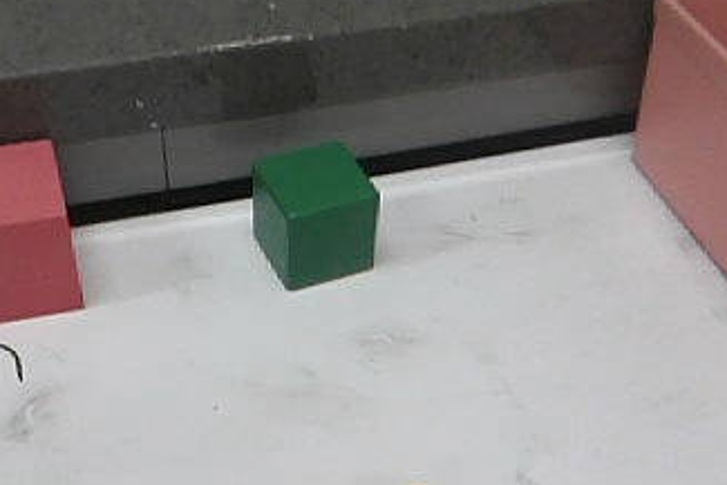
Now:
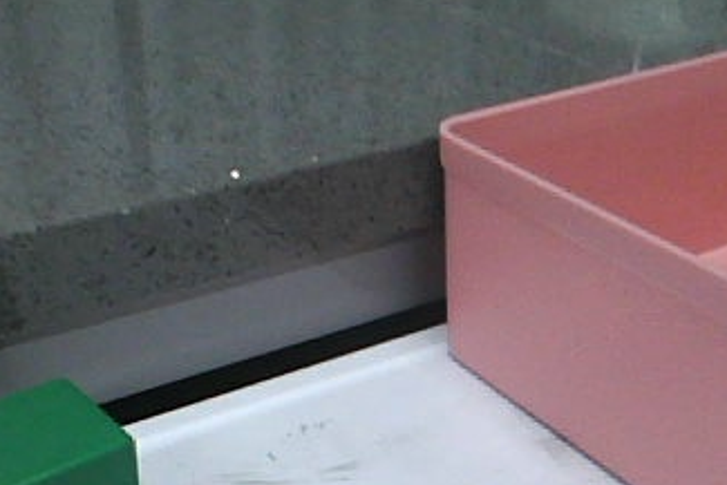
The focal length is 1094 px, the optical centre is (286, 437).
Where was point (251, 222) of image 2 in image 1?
[493, 39]
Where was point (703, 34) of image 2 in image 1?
out of view
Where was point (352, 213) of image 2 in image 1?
[574, 40]
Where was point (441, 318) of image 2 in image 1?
[632, 129]
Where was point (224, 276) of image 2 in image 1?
[466, 77]
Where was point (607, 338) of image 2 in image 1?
out of view
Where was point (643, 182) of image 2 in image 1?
out of view
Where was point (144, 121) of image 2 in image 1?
out of view
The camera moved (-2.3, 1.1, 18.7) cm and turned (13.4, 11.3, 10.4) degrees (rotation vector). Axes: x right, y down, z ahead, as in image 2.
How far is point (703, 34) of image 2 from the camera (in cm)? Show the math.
Match in image 1: out of view, so can't triangulate
Estimated depth ≈ 56.1 cm
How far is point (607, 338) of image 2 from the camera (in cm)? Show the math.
Match in image 1: out of view, so can't triangulate
Estimated depth ≈ 38.9 cm
